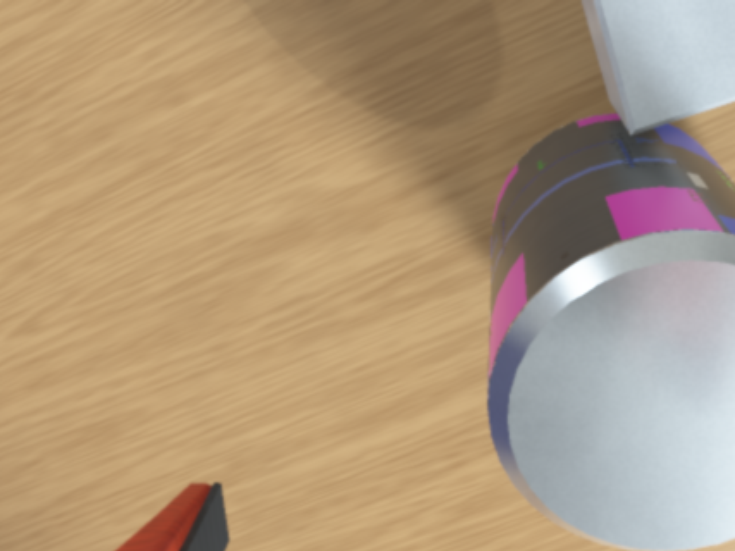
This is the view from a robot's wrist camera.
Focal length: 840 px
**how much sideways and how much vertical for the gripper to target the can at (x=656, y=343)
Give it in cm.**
3.1 cm to the right / 2.0 cm up.

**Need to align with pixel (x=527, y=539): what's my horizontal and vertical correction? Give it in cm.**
1.2 cm to the right / 12.0 cm down.

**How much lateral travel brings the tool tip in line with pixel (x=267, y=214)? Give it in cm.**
7.2 cm to the left.

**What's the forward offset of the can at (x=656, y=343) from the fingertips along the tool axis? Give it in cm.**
2.6 cm.

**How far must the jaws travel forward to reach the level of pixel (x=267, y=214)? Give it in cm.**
13.6 cm.

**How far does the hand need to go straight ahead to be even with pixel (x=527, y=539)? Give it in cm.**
13.6 cm.

